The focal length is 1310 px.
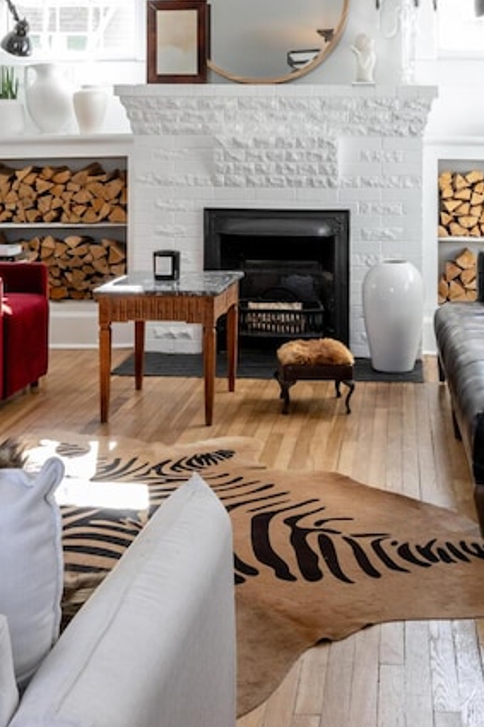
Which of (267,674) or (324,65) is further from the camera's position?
(324,65)

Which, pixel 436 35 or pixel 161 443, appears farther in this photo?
pixel 436 35

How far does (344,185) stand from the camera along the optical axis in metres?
7.36

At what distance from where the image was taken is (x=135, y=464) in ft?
15.9

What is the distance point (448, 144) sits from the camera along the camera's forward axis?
301 inches

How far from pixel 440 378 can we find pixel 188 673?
5.06m

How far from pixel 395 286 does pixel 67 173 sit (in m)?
2.36

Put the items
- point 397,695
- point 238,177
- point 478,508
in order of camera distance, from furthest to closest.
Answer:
point 238,177
point 478,508
point 397,695

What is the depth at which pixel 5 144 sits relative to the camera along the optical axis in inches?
304

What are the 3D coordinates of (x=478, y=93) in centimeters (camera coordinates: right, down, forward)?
(141, -162, 777)

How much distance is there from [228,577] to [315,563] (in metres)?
1.70

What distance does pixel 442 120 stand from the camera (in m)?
7.81

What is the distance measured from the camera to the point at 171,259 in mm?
5758

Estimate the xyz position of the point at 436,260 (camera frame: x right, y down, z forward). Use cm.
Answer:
(116, -61, 780)

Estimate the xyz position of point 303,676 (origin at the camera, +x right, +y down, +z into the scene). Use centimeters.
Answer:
(13, 68, 299)

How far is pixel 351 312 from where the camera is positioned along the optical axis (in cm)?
742

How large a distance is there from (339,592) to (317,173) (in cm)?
419

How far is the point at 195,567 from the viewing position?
182 cm

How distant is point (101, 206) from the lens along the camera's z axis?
25.9 ft

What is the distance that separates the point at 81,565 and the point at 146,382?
3052 millimetres

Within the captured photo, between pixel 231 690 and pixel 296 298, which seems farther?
pixel 296 298

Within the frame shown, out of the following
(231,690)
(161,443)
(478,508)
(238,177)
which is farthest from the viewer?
(238,177)

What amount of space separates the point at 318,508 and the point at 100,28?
15.3 feet
